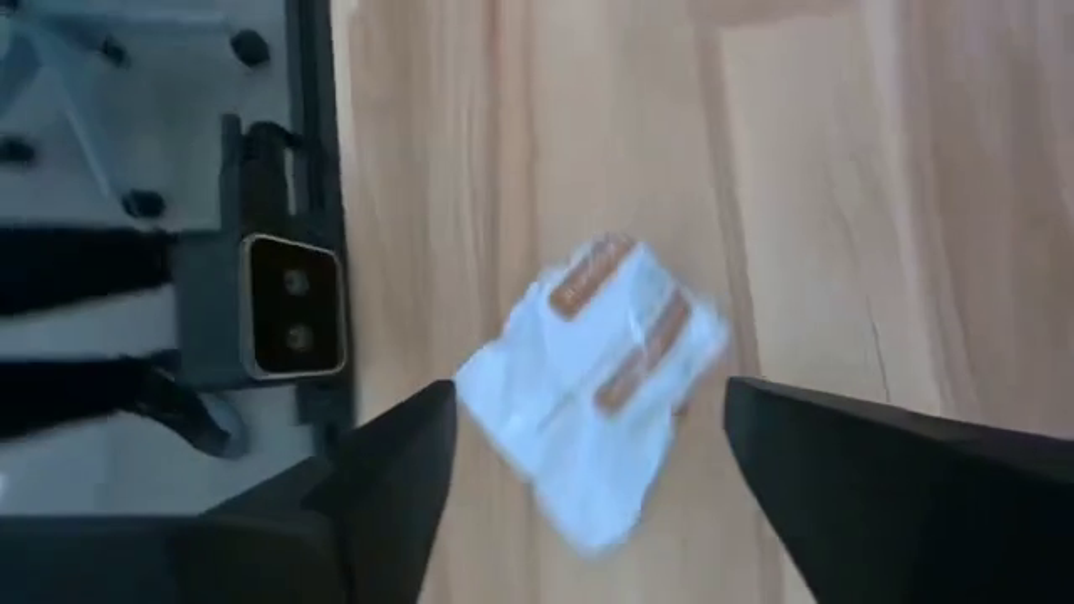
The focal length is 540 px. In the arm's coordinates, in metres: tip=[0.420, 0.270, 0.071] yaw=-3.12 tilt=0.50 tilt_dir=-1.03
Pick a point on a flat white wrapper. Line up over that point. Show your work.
Flat white wrapper: pixel (598, 378)
Where the gripper would land: (621, 380)
Error right in the picture ≈ -0.007 m
Error up in the picture ≈ 0.000 m
Picture right, in the arm's axes = (cos(yaw), sin(yaw)) = (cos(-3.12), sin(-3.12)) = (-1.000, -0.022)
Picture up, in the arm's axes = (-sin(yaw), cos(yaw)) = (0.022, -1.000)
Move = error right * picture right + error up * picture up = -0.007 * (-1.000, -0.022) + 0.000 * (0.022, -1.000) = (0.007, 0.000) m
Goal = tip + move = (0.420, 0.270) + (0.007, 0.000) = (0.427, 0.270) m
Distance to move = sqrt(0.007^2 + 0.000^2) = 0.007 m
Already lined up (within 0.02 m)? 0.007 < 0.02, so yes
